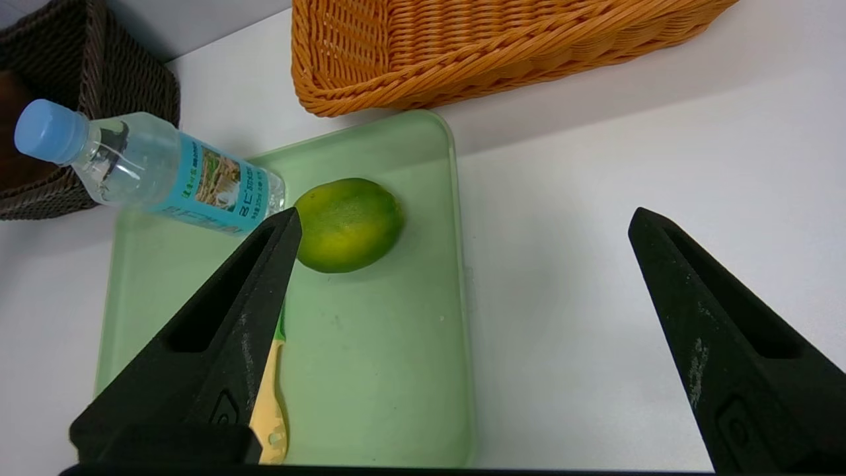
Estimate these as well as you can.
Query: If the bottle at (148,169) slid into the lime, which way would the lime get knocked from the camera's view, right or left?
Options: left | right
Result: right
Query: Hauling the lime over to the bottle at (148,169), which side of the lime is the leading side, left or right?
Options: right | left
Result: left
